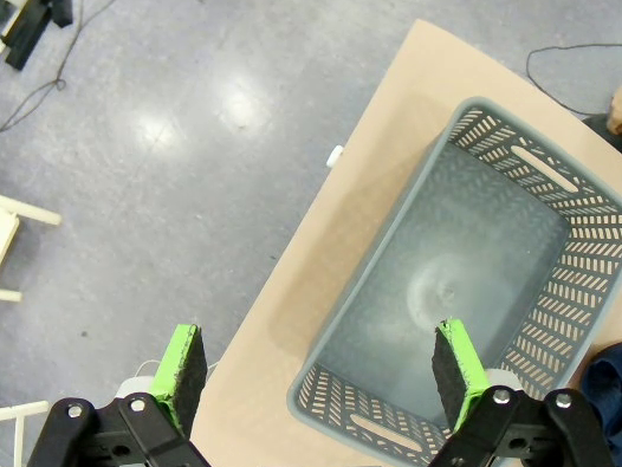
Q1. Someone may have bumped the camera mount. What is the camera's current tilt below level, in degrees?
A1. About 86°

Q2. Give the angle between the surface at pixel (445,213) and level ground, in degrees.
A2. About 1°

